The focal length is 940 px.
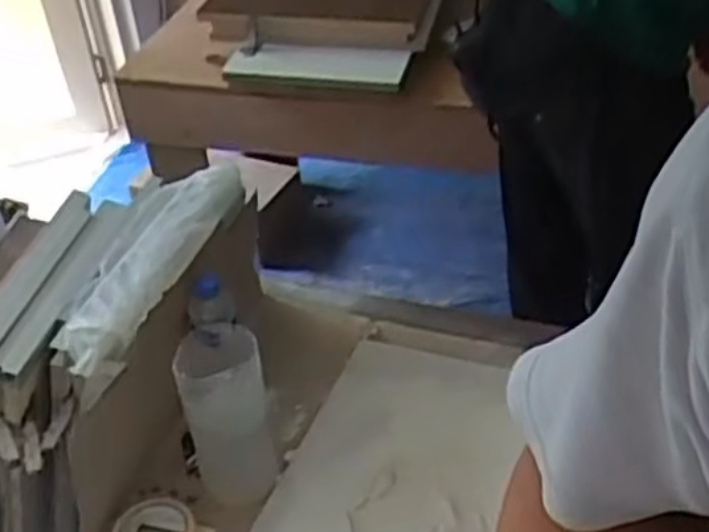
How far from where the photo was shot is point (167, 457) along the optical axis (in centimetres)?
133.4

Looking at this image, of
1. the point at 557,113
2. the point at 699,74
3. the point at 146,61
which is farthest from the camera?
the point at 146,61

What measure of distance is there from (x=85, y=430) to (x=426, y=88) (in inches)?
37.62

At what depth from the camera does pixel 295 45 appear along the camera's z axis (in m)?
1.857

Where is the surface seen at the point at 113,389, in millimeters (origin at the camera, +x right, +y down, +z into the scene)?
(-302, 155, 1180)

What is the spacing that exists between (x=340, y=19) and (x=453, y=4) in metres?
0.269

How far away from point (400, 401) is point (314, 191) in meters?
1.313

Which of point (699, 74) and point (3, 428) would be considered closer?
point (3, 428)

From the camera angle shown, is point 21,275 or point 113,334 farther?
point 21,275

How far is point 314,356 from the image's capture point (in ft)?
4.762

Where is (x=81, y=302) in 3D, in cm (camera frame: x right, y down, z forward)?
(-34.3, 4.6, 118.6)

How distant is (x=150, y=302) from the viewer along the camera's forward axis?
1.157 m

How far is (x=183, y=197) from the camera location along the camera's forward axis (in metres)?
1.319

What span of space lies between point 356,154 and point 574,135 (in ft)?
2.725

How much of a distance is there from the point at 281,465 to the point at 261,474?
3.9 cm

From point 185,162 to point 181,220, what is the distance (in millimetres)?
985

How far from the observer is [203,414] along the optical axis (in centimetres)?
111.0

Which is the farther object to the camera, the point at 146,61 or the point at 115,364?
the point at 146,61

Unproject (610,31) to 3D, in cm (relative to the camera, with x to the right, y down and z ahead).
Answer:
(32.5, -29.8, 118.3)

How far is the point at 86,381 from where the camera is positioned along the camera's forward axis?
1178mm

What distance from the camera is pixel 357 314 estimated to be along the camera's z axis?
1.527 m

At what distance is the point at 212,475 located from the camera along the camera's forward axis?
1189mm

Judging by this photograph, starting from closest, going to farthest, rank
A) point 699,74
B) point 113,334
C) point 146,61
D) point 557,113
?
1. point 113,334
2. point 557,113
3. point 699,74
4. point 146,61
